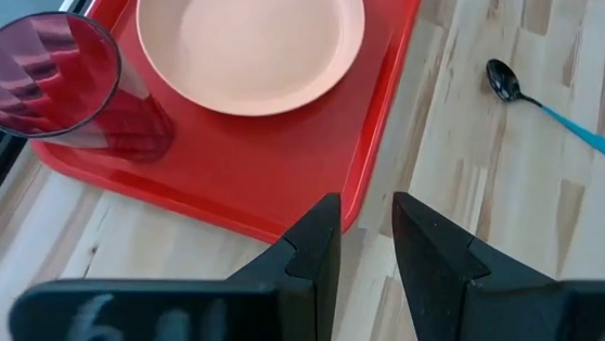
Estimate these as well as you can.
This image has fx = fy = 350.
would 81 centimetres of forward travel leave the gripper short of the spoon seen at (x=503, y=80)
No.
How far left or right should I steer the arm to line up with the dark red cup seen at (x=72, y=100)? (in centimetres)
23.1 centimetres left.
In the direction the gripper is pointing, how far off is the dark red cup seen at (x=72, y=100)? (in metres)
0.187 metres.
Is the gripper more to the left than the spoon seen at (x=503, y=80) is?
Yes.
